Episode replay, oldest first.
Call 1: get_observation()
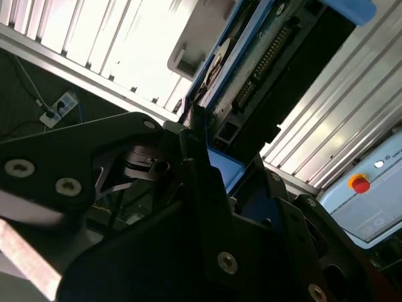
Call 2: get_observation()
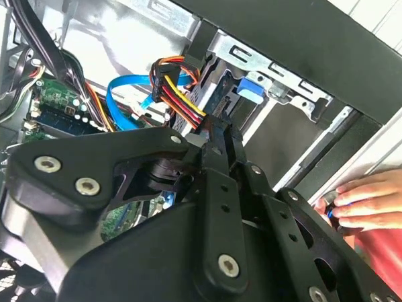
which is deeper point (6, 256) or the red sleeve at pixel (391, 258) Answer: I think the red sleeve at pixel (391, 258).
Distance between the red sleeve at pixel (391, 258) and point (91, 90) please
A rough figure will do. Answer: About 66 cm apart.
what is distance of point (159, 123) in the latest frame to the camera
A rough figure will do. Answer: I'd say 35 cm.
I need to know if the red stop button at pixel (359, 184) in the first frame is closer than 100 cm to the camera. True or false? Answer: true
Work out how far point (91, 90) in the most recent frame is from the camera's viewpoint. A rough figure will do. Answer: Depth: 26 cm.
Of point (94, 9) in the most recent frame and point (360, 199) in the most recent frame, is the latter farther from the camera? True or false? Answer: true
